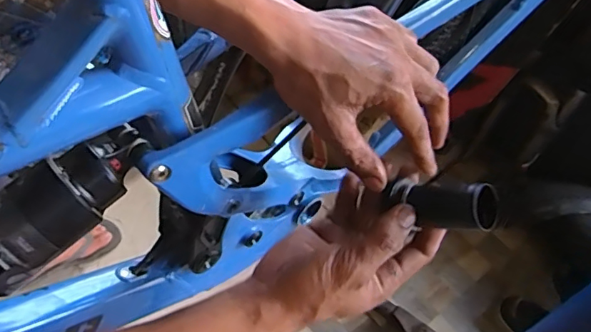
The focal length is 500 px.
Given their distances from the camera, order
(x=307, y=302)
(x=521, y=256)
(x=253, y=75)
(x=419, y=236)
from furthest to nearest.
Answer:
(x=521, y=256), (x=253, y=75), (x=419, y=236), (x=307, y=302)

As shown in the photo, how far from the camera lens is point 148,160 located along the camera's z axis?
33.2 centimetres

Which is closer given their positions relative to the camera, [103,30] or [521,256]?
[103,30]

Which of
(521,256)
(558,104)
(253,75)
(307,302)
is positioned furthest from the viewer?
(521,256)

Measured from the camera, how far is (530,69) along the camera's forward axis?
1.077m

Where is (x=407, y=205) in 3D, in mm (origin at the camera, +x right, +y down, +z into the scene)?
(80, 28, 358)

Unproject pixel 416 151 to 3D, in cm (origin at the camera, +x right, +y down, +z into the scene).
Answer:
(8.9, -1.1, 37.0)

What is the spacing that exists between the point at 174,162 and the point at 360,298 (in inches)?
6.40

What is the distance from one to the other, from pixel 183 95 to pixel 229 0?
0.069 meters

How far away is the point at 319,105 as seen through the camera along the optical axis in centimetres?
33.5

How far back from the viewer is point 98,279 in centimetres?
42.9

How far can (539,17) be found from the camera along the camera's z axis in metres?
0.983

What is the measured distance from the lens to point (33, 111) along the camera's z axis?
0.262 m

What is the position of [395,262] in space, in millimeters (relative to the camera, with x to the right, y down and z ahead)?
(76, 74, 382)

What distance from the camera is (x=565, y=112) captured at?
1079mm

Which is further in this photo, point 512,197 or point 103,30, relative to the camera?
point 512,197

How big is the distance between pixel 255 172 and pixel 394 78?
20.0cm

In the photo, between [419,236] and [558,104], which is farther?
[558,104]

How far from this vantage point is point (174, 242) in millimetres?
465

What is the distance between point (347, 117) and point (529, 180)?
1.014m

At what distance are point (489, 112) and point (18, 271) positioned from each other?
1116mm

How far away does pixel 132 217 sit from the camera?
4.377 ft

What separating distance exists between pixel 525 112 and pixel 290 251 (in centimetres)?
93.5
